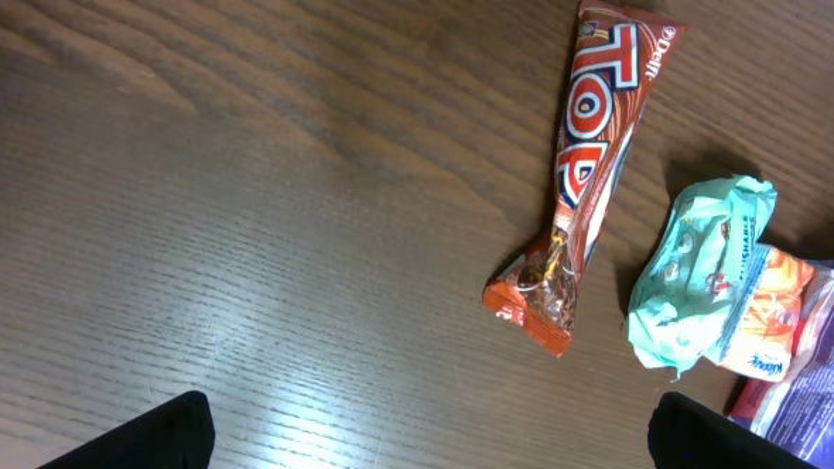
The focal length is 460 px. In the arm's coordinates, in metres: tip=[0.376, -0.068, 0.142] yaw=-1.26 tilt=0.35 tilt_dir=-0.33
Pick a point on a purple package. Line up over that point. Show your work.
Purple package: pixel (812, 411)
Spot straight below the gripper: (366, 268)
Error right in the image ≈ 0.258 m
Error up in the image ≈ -0.087 m
Image right, in the arm's axes = (cos(yaw), sin(yaw)) = (cos(-1.26), sin(-1.26)) = (0.306, -0.952)
Image up, in the arm's axes = (-sin(yaw), cos(yaw)) = (0.952, 0.306)
Move = error right · image right + error up · image up = 0.258 · (0.306, -0.952) + (-0.087) · (0.952, 0.306) = (-0.004, -0.272) m
Goal = tip + move = (0.376, -0.068) + (-0.004, -0.272) = (0.372, -0.340) m
Length of the move = √((-0.004)² + (-0.272)²) = 0.272 m
Already lined up (within 0.02 m)? 0.272 ≥ 0.02, so no
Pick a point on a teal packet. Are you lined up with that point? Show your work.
Teal packet: pixel (689, 288)
Spot straight below the gripper: (366, 268)
Error right in the image ≈ 0.166 m
Error up in the image ≈ -0.008 m
Image right, in the arm's axes = (cos(yaw), sin(yaw)) = (cos(-1.26), sin(-1.26)) = (0.306, -0.952)
Image up, in the arm's axes = (-sin(yaw), cos(yaw)) = (0.952, 0.306)
Move = error right · image right + error up · image up = 0.166 · (0.306, -0.952) + (-0.008) · (0.952, 0.306) = (0.043, -0.160) m
Goal = tip + move = (0.376, -0.068) + (0.043, -0.160) = (0.419, -0.228) m
Length of the move = √(0.043² + (-0.160)²) = 0.166 m
Lined up (within 0.02 m)? 0.166 ≥ 0.02, so no
